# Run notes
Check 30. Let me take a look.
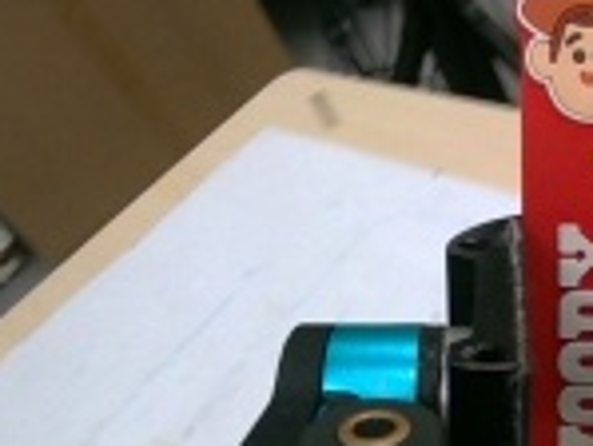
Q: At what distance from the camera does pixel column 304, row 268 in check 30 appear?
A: About 539 mm.
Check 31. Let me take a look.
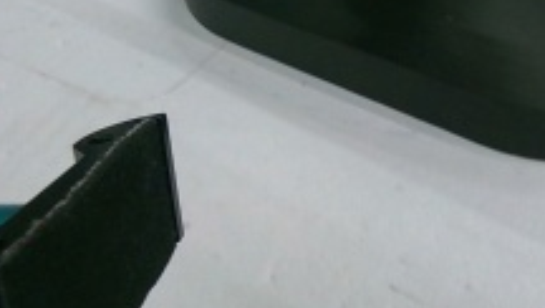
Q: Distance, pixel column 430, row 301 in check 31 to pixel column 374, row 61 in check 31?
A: approx 101 mm
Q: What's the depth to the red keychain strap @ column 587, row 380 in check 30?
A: 89 mm, roughly.
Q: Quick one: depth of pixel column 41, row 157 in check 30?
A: Roughly 1911 mm.
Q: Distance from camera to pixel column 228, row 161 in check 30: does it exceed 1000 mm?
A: No.
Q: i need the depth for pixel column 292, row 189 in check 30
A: I'd say 613 mm.
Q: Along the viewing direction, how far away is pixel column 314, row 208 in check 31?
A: 218 mm, roughly.
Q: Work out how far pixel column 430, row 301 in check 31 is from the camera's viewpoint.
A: It's 185 mm away.
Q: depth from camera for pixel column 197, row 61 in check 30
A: About 2028 mm.
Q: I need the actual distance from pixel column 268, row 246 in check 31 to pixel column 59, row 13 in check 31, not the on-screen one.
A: About 206 mm, straight-line.
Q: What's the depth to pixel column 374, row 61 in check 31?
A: I'd estimate 229 mm.
